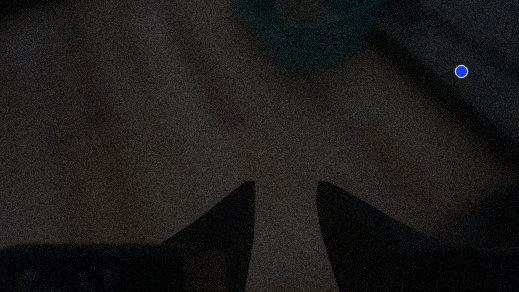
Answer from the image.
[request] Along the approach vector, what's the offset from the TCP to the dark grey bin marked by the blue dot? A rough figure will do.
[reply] The along-axis distance from the fingertips to the dark grey bin marked by the blue dot works out to 23 cm.
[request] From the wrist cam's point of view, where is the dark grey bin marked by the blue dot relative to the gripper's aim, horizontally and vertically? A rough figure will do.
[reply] The planar move that aligns the end effector with the dark grey bin marked by the blue dot is 23 cm right and 3 cm up.
